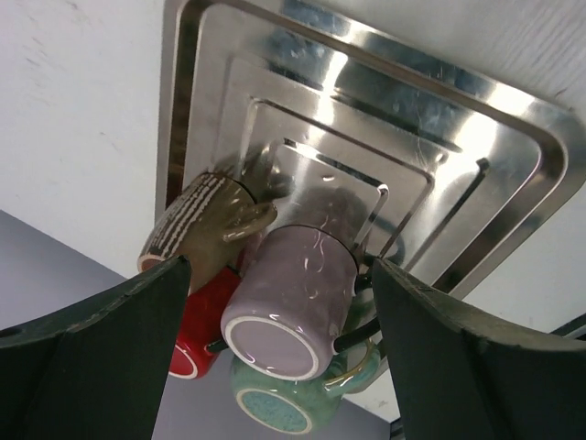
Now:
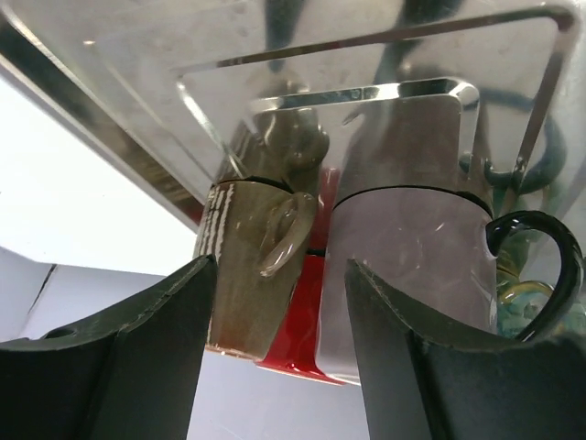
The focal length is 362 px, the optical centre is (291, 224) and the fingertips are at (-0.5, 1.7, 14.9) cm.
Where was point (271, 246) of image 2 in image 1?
[235, 225]
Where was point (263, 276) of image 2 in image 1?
[222, 239]
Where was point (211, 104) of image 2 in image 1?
[262, 125]
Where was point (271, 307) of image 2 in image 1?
[216, 261]
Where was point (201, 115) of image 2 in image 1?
[251, 127]
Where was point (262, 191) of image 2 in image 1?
[242, 192]
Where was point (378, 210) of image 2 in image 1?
[307, 238]
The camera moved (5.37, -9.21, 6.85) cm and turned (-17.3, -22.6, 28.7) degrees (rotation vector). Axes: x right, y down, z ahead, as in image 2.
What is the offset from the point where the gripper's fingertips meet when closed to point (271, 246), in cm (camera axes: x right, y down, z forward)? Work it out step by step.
Same point in image 1: (235, 225)
Lens distortion: small
With the camera's turn undone = (235, 225) rotated by (17.3, 22.6, -28.7) degrees = (355, 107)
Shift in y = 107 - 246 = -139 px
Pixels from centre = 107 - 224 = -117 px
Depth = (focal length · move down - pixels from centre · move ahead) / shift = (362 · (-9.21) - (-117) · 6.85) / (-139) = (-3334.02 - (-801.45)) / (-139) = -2532.57 / (-139) = 18.2 cm
Right of the camera = (x - centre x) · depth / focal length = (271 - 291) · 18.2 / 362 = -1.0 cm
Down from the camera = (y - centre y) · depth / focal length = (246 - 224) · 18.2 / 362 = 1.1 cm
From the fingertips = (right, down, depth) - fingertips = (-1.0, 1.1, 18.2) - (-0.5, 1.7, 14.9) = (-0.5, -0.6, 3.3) cm
Is that point where the fingertips would close? no
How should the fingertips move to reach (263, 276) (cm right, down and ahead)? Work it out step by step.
Same point in image 1: (222, 239)
Lens distortion: small
With the camera's turn undone = (222, 239) rotated by (17.3, 22.6, -28.7) degrees = (350, 127)
Shift in y = 127 - 276 = -149 px
Pixels from centre = 127 - 224 = -97 px
Depth = (focal length · move down - pixels from centre · move ahead) / shift = (362 · (-9.21) - (-97) · 6.85) / (-149) = (-3334.02 - (-664.45)) / (-149) = -2669.57 / (-149) = 17.9 cm
Right of the camera = (x - centre x) · depth / focal length = (263 - 291) · 17.9 / 362 = -1.4 cm
Down from the camera = (y - centre y) · depth / focal length = (276 - 224) · 17.9 / 362 = 2.6 cm
From the fingertips = (right, down, depth) - fingertips = (-1.4, 2.6, 17.9) - (-0.5, 1.7, 14.9) = (-0.9, 0.9, 3.0) cm
Is that point where the fingertips would close? no
